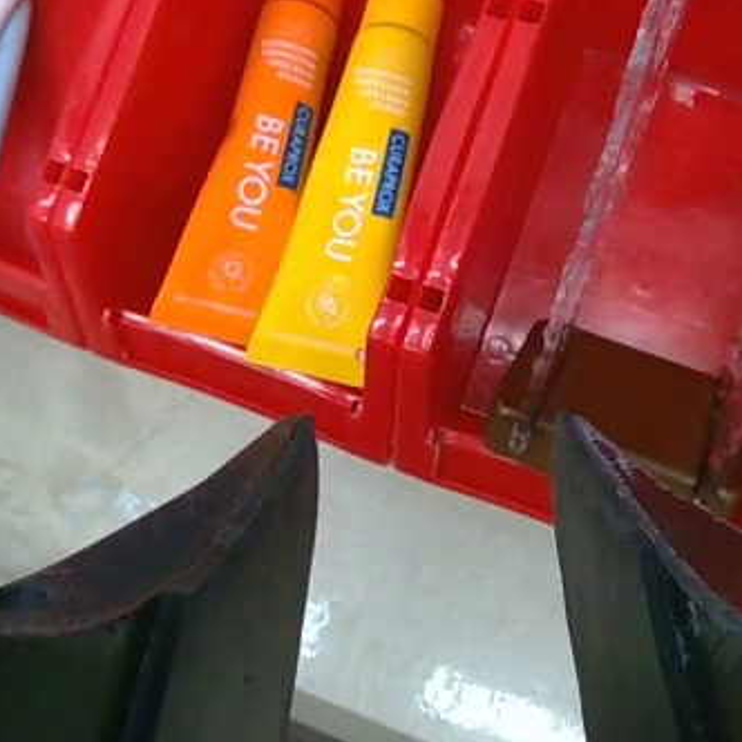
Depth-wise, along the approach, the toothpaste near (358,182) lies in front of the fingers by 5.9 in.
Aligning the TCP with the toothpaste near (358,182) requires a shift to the left.
